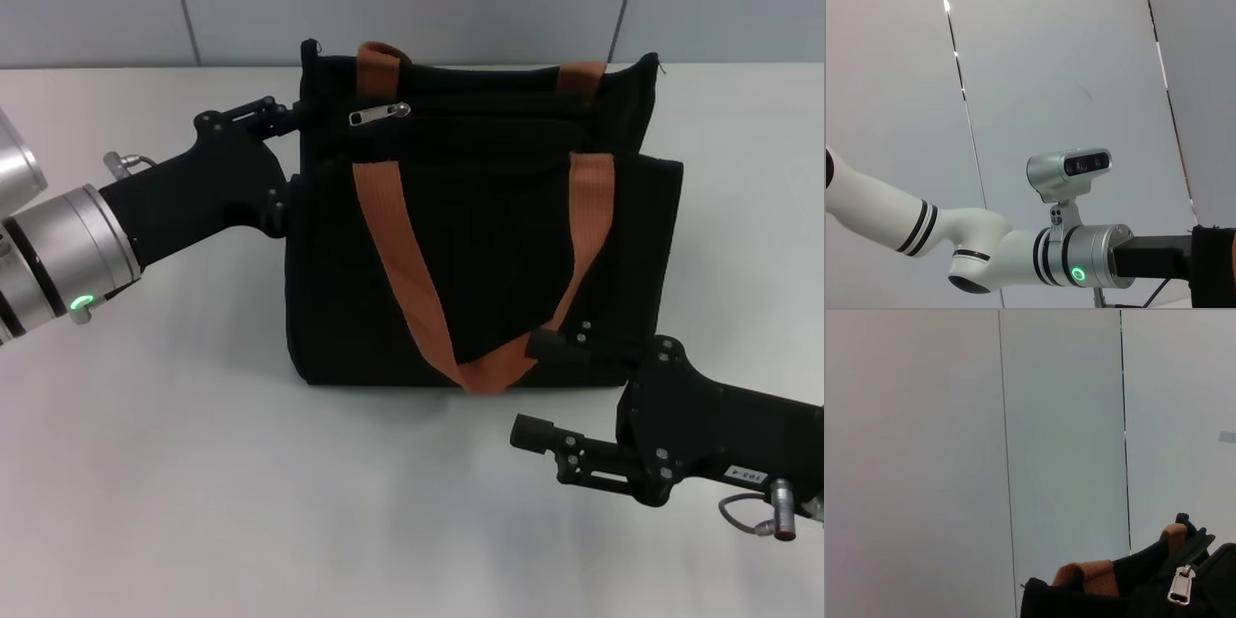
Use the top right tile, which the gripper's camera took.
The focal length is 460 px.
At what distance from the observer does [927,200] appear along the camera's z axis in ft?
2.788

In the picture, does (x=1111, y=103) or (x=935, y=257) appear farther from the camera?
(x=1111, y=103)

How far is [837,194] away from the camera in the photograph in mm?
449

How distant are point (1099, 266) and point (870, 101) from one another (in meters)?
0.595

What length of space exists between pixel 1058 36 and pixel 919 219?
56.3cm

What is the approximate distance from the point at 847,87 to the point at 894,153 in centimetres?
14.2

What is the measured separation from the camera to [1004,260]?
1.599 feet

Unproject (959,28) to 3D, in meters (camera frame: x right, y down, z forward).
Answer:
(-0.135, -0.239, 0.899)

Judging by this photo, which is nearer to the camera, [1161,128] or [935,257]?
[935,257]

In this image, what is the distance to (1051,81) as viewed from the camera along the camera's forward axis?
920 mm

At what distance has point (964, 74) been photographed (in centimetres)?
89.0

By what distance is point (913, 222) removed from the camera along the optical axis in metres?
0.486

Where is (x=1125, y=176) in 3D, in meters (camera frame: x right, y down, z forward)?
(0.190, 0.046, 0.928)

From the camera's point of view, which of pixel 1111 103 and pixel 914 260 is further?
pixel 1111 103

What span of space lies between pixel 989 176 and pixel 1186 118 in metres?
0.406

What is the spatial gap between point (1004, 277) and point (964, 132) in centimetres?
43.4

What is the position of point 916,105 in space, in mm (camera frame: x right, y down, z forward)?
(-210, -88, 866)

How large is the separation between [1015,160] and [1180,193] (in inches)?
13.75

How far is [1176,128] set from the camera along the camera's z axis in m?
0.961

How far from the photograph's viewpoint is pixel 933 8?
0.893 m

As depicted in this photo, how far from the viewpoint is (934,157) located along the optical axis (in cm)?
86.1
